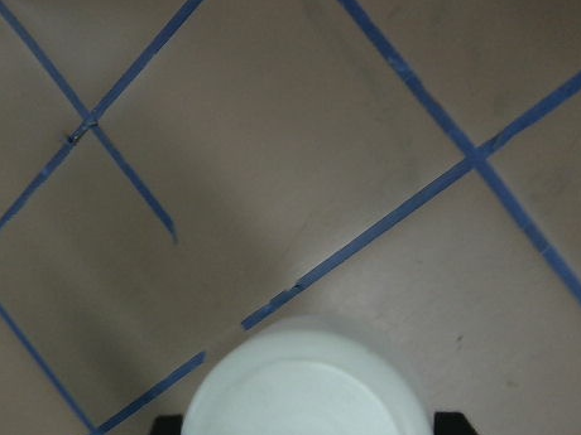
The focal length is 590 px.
Which one's nearer, point (x=327, y=401) or point (x=106, y=406)?
point (x=327, y=401)
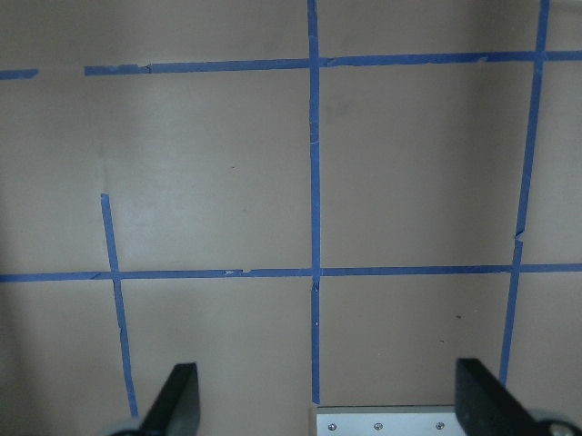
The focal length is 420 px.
Which one's nearer, point (x=185, y=38) or point (x=371, y=386)?
point (x=185, y=38)
